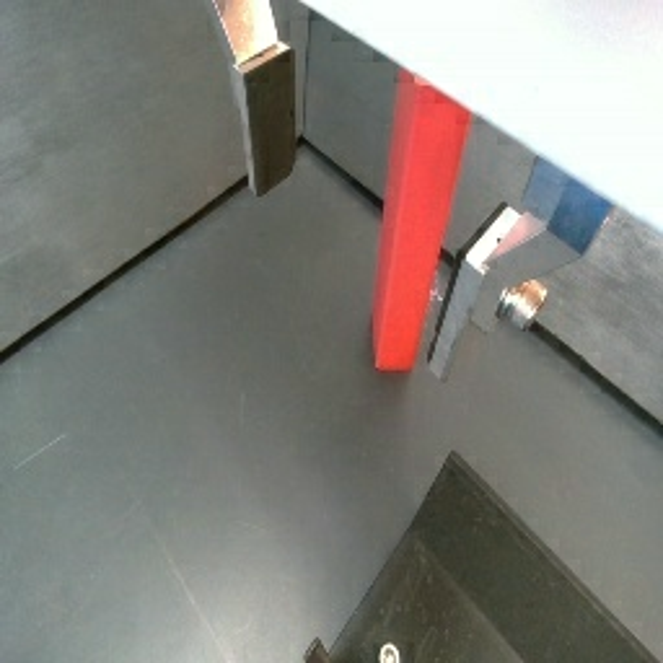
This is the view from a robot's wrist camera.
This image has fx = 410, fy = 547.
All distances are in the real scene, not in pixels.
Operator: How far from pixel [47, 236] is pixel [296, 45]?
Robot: approx. 25.2cm
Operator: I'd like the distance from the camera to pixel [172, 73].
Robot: approx. 32.3cm
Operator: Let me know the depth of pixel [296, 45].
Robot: approx. 38.6cm
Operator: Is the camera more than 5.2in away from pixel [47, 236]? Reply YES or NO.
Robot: YES
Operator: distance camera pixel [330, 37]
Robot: approx. 37.9cm
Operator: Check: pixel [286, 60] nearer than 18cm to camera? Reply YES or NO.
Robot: YES
